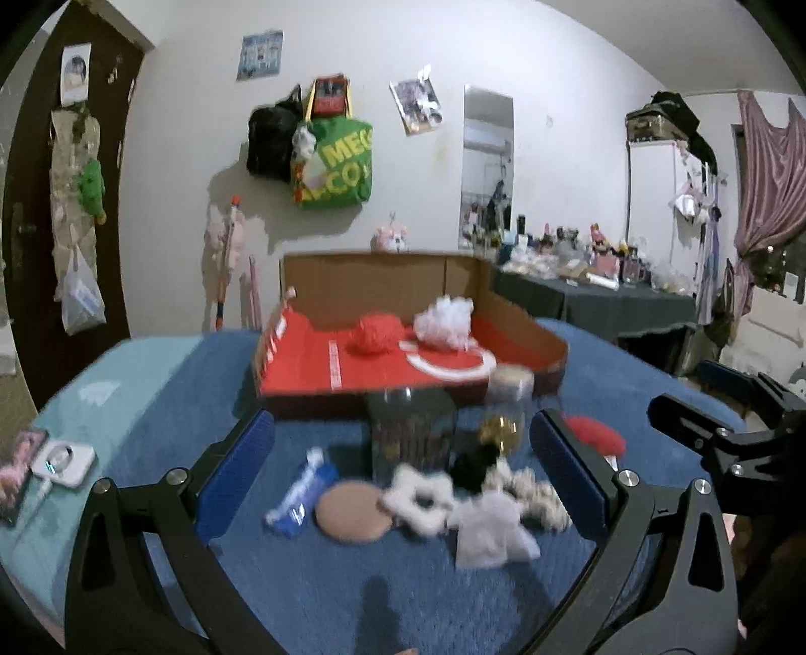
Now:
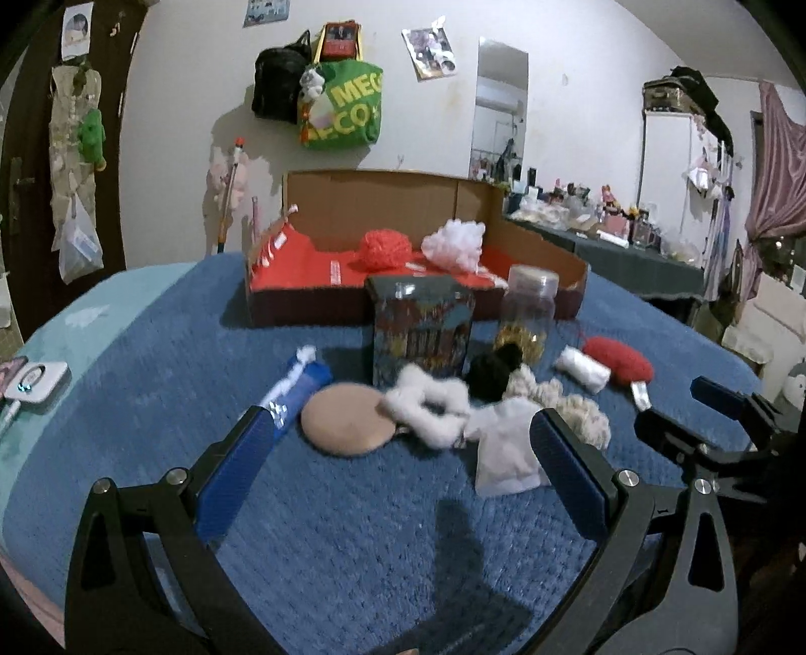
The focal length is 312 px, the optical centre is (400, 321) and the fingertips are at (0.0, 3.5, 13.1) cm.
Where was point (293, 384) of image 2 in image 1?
[307, 487]
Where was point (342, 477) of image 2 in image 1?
[352, 561]
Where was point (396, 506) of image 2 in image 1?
[394, 581]
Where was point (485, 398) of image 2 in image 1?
[467, 487]
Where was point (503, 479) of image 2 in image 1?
[478, 557]
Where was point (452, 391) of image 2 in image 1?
[439, 485]
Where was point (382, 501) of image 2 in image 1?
[383, 578]
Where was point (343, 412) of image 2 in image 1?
[349, 509]
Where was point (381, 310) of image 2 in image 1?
[376, 429]
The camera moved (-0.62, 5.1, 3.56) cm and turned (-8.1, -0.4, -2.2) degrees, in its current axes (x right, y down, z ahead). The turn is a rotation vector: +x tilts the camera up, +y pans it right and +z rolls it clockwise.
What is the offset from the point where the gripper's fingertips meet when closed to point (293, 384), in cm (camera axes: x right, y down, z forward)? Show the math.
Match in image 1: (307, 487)
Lens distortion: too large to triangulate
Depth by eye ≈ 17.7 cm
Right of the camera ≈ -6.4 cm
Down from the camera ≈ 3.7 cm
From the fingertips = (right, down, depth) - fingertips = (-6.4, 3.7, 17.7) - (0.0, 3.5, 13.1) = (-6.4, 0.2, 4.6) cm
Would the fingertips close on that exact spot? no
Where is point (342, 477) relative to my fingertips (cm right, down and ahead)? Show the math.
Match in image 1: (352, 561)
Lens distortion: too large to triangulate
Depth by eye ≈ 13.6 cm
Right of the camera ≈ -2.8 cm
Down from the camera ≈ 7.6 cm
From the fingertips = (right, down, depth) - fingertips = (-2.8, 7.6, 13.6) - (0.0, 3.5, 13.1) = (-2.8, 4.1, 0.5) cm
Would the fingertips close on that exact spot? no
